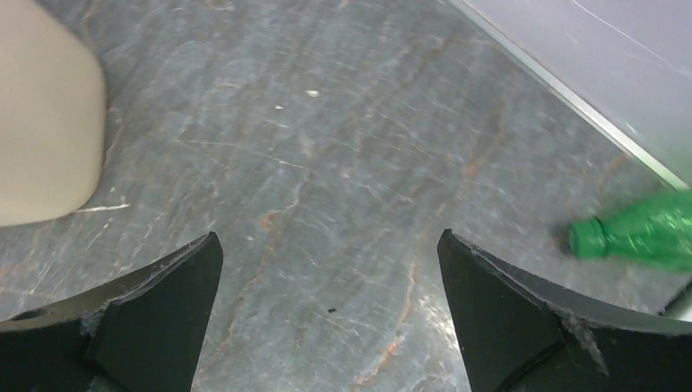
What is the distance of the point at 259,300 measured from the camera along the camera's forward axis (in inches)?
12.80

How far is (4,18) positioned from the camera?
0.26 metres

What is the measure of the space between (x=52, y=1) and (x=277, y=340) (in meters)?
0.43

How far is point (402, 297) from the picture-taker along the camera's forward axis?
317mm

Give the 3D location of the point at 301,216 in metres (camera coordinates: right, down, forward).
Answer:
(-0.039, 0.018, 0.337)

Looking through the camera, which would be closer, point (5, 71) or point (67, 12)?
point (5, 71)

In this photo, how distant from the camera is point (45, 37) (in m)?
0.29

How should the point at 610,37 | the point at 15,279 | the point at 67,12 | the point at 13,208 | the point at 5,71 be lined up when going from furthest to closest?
the point at 67,12 → the point at 15,279 → the point at 610,37 → the point at 13,208 → the point at 5,71

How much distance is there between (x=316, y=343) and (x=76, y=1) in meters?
0.43

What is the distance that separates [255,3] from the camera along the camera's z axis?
15.18 inches

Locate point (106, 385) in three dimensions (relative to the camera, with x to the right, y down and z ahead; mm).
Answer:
(-46, 36, 72)

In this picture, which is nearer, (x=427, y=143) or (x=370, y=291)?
(x=370, y=291)

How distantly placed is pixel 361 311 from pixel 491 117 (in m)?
0.20

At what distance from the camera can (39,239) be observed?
1.154 feet

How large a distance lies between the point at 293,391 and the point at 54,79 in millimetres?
310

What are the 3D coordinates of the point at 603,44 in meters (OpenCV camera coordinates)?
(0.214, -0.126, 0.327)

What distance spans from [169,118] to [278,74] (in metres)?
0.11

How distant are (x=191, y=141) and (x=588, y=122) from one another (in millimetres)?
354

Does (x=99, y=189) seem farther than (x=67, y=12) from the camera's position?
No

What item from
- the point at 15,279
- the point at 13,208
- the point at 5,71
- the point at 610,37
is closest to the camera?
the point at 5,71

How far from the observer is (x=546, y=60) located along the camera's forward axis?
0.35 m

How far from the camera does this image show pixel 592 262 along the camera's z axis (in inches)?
12.27

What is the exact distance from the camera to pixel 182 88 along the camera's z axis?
1.222ft
